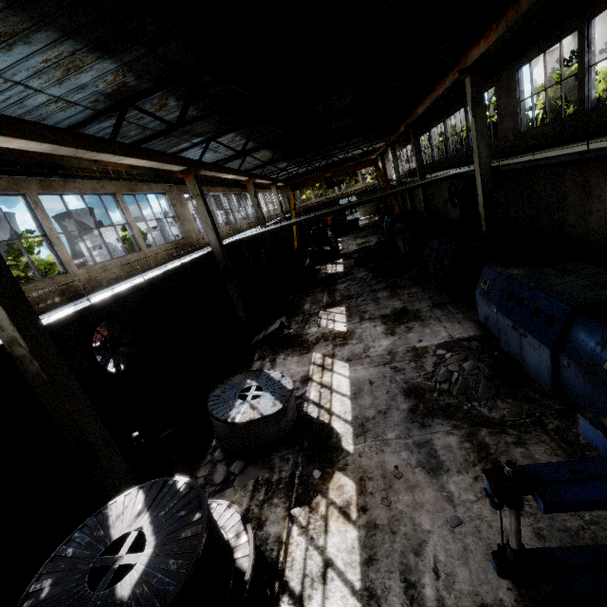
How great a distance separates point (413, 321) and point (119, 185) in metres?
13.7

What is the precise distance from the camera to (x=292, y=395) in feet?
23.4

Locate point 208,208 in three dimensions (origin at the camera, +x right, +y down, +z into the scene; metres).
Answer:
(-4.59, -4.59, 14.61)

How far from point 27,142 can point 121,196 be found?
721cm

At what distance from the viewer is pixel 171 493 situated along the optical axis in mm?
4113

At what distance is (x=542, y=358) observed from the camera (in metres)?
6.00

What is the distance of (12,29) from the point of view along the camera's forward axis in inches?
235

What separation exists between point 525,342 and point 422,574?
4.92 metres

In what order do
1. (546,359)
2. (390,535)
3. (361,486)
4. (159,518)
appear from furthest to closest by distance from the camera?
(546,359) > (361,486) > (390,535) > (159,518)

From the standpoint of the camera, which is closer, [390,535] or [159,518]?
[159,518]

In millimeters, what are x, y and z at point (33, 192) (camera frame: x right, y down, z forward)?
(-8578, -3543, 9648)

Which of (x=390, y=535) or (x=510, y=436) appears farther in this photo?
(x=510, y=436)

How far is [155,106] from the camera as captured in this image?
36.1 ft

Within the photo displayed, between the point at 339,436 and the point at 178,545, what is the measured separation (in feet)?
12.8

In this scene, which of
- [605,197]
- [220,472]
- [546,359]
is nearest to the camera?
[546,359]

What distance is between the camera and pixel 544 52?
38.6 feet

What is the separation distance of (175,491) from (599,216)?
15.3 meters

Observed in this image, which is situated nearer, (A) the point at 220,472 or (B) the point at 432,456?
(B) the point at 432,456

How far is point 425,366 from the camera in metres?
8.05

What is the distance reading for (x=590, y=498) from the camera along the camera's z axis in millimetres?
2816

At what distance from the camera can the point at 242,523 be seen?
441 cm

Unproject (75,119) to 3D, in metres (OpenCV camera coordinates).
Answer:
(-7.52, -6.08, 10.01)

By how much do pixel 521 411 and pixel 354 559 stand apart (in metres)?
4.11
